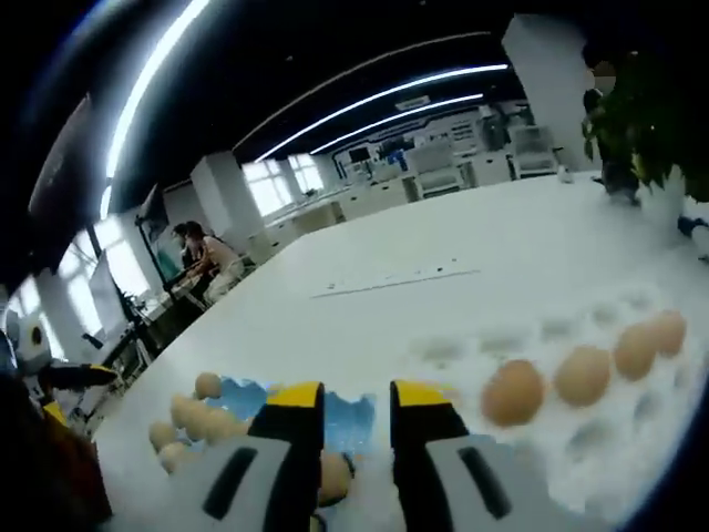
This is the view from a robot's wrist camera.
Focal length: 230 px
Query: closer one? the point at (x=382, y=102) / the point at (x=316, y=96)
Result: The point at (x=316, y=96) is the nearer one.
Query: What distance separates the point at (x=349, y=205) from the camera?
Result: 102 inches, roughly.
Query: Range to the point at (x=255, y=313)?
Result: Approximately 18 inches.
